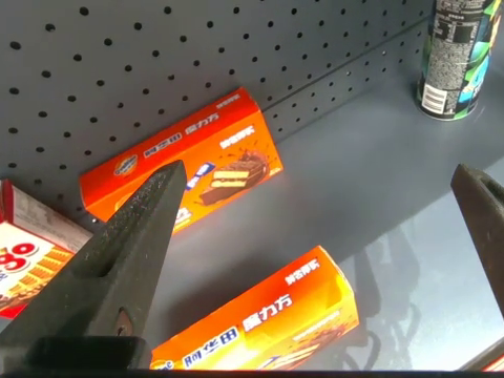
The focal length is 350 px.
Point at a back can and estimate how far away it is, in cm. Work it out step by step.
Pixel: (458, 53)
Edge pixels: (423, 48), (488, 64)
Apparent size = √((488 - 423)² + (64 - 48)²) = 67 px
Real size ≈ 6.3 cm
Depth = focal length × real size / apparent size = 350 × 6.3 / 67 = 32.9 cm
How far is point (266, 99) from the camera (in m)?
0.362
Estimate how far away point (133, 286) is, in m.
0.079
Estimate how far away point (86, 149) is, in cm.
30.4
